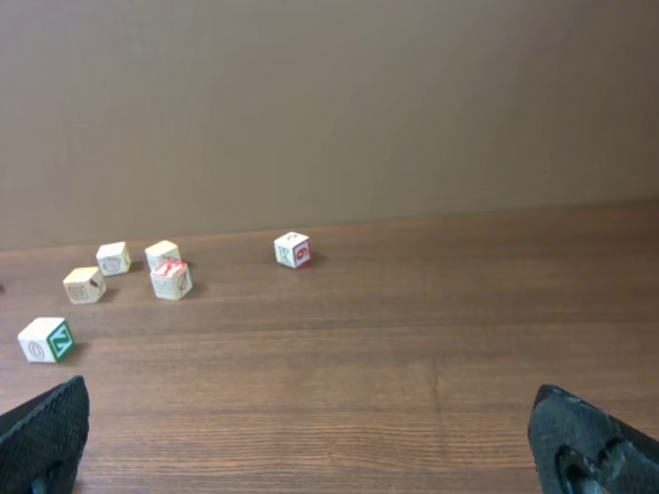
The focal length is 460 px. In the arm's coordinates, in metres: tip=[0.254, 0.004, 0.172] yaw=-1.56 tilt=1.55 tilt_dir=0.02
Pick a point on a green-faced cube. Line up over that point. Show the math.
Green-faced cube: pixel (45, 339)
Spot straight below the gripper: below the picture
Offset right in the picture ≈ -0.255 m
Offset up in the picture ≈ 0.255 m
Picture right, in the arm's axes = (cos(yaw), sin(yaw)) = (cos(-1.56), sin(-1.56)) = (0.011, -1.000)
Picture up, in the arm's axes = (-sin(yaw), cos(yaw)) = (1.000, 0.011)
Move = offset right × picture right + offset up × picture up = -0.255 × (0.011, -1.000) + 0.255 × (1.000, 0.011) = (0.252, 0.258) m
Goal = tip + move = (0.254, 0.004) + (0.252, 0.258) = (0.506, 0.262) m
Length of the move = √(0.252² + 0.258²) = 0.361 m
Lined up already (within 0.02 m)? 0.361 ≥ 0.02, so no
